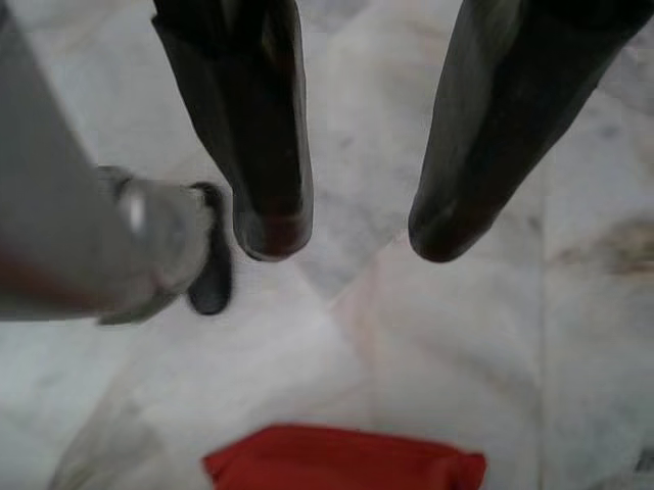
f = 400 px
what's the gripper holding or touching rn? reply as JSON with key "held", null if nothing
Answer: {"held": null}
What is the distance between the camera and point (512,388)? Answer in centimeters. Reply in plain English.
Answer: I'd say 61.9 centimeters.
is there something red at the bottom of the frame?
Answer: Yes, there's a red object at the bottom edge.
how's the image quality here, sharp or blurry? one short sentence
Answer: It's blurry and soft, with little fine detail.
